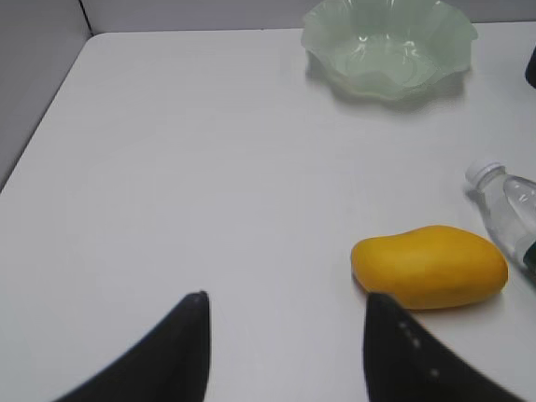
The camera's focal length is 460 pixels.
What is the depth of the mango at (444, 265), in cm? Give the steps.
True size ≈ 11.2 cm
Edges: (355, 276), (504, 259)
Apparent size = sqrt((504 - 355)^2 + (276 - 259)^2) = 150 px
Distance from the camera = focal length * true size / apparent size = 460 * 11.2 / 150 = 34.3 cm
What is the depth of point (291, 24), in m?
0.678
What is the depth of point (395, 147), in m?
0.502
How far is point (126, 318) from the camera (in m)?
0.377
